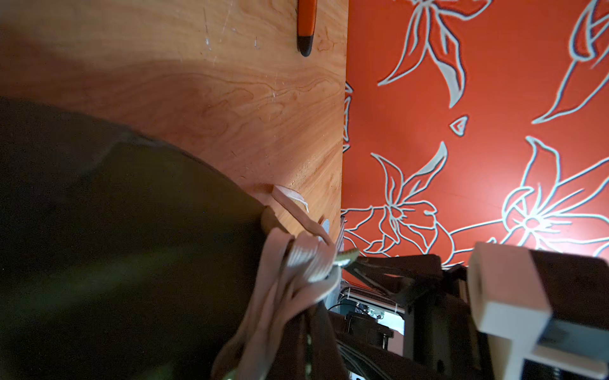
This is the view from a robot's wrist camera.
Operator: How far off is the surface at column 246, row 178 from whoever took this picture?
Robot: The surface at column 246, row 178 lies at roughly 176 millimeters from the camera.
Operator: Can you tell how far the surface at column 438, row 86 is from the camera?
Robot: Along the camera's viewing axis, the surface at column 438, row 86 is 472 millimeters out.
Operator: Estimate the camera's range to the surface at column 511, row 103.
Robot: The z-distance from the camera to the surface at column 511, row 103 is 438 millimeters.
Operator: At what distance from the camera does the surface at column 110, row 95 appear?
Robot: By my estimate, the surface at column 110, row 95 is 85 millimeters from the camera.
Operator: Taking depth into account, what's the distance between the surface at column 438, row 86 and the surface at column 246, row 178?
Robot: The surface at column 438, row 86 and the surface at column 246, row 178 sit about 492 millimeters from each other.
Operator: In terms of distance from the camera, does the surface at column 287, row 85 exceed the surface at column 500, row 47? (Y/N)
Robot: N.
Operator: Give the depth of the surface at column 270, row 91 relative to the camera.
Robot: The distance from the camera to the surface at column 270, row 91 is 194 millimeters.
Operator: Estimate the distance that separates the surface at column 287, row 85 and the surface at column 110, row 95.
Robot: The vector from the surface at column 287, row 85 to the surface at column 110, row 95 has a length of 161 millimeters.
